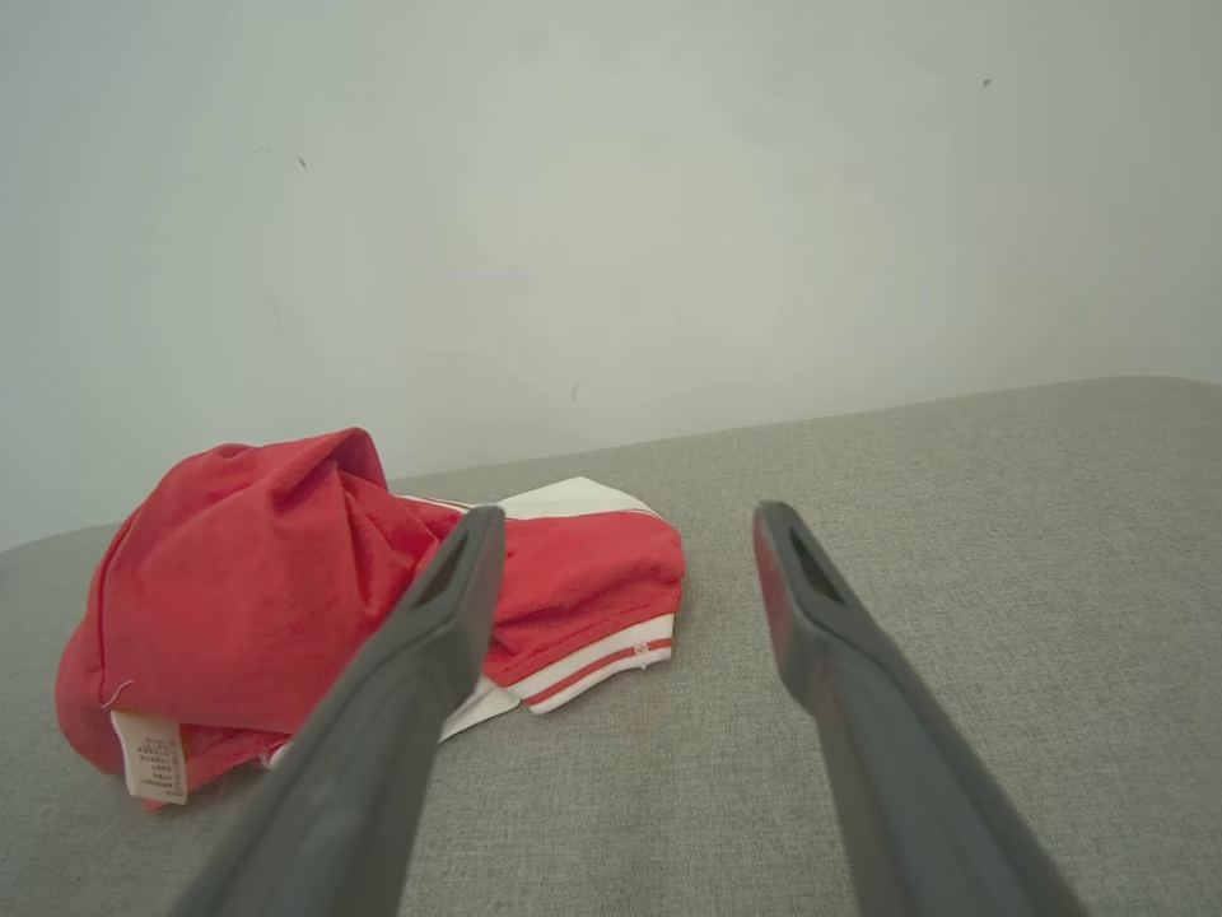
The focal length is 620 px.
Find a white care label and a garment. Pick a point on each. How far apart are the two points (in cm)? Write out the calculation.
White care label: pixel (149, 736), depth ≈ 21.3 cm
Garment: pixel (269, 555), depth ≈ 21.1 cm
Offset in the image plane ≈ 7.9 cm
Depth offset = 21.3 - 21.1 = 0.2 cm
Total distance = √(offset in the image plane² + depth offset²) = √(7.9² + 0.2²) = 7.9 cm
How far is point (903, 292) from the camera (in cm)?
56.3
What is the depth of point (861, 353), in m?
0.59
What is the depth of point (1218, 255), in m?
0.53
